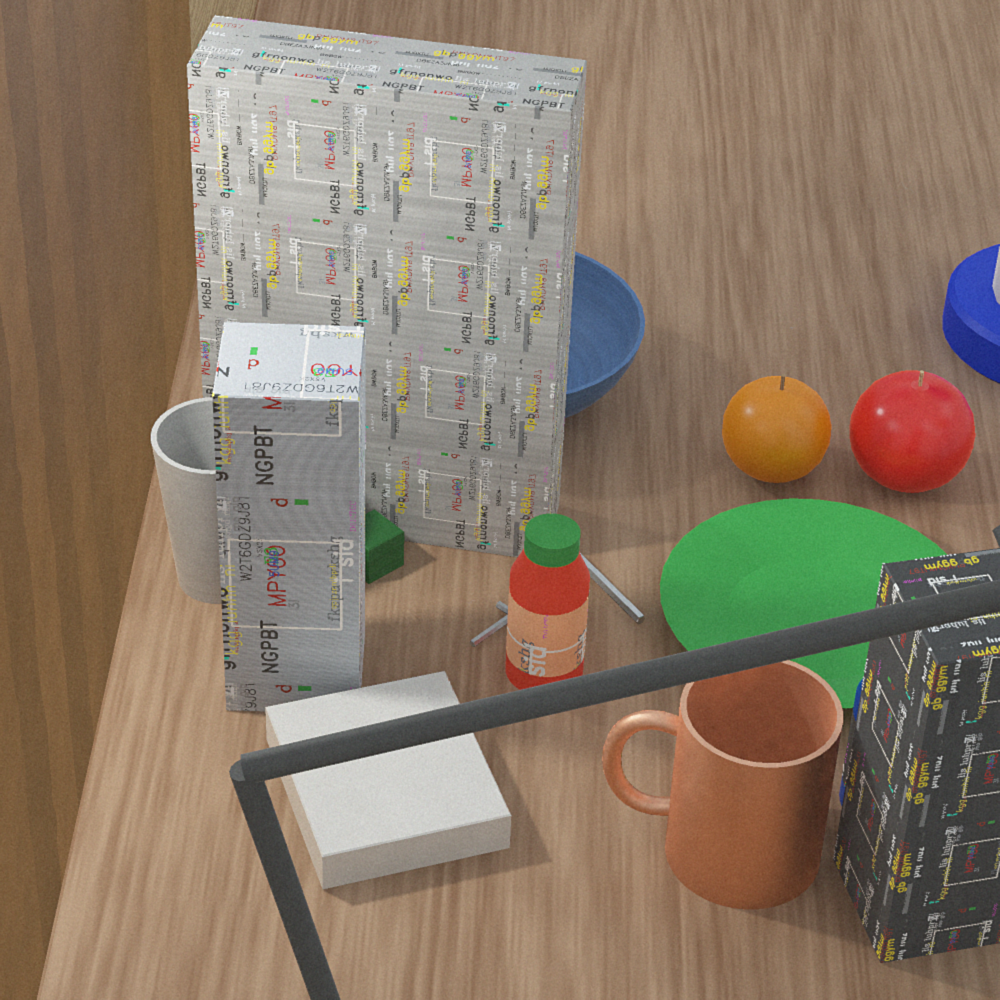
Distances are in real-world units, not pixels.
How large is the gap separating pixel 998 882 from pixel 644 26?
95.2cm

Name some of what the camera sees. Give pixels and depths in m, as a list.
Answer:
- box (403, 249): 1.410 m

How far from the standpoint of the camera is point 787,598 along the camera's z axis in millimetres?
1507

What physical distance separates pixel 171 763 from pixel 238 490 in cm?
16.6

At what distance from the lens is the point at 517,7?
205.5cm

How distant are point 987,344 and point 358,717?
0.528 meters

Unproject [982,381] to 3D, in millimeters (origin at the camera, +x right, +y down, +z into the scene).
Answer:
(313, -77, 1686)

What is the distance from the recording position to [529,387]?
4.767 ft

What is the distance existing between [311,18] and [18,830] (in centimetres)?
68.3

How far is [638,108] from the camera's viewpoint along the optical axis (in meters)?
1.940

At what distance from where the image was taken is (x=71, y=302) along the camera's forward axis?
2.197m

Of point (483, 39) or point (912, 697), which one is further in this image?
point (483, 39)

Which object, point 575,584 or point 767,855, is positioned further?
point 575,584

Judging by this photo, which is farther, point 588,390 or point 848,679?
point 588,390

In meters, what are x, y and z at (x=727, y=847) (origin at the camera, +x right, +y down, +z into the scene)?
(0.114, 0.174, 1.299)

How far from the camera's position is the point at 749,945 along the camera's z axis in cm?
130.5

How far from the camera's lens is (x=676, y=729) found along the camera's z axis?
1303 millimetres

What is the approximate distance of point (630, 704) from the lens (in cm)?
143.9
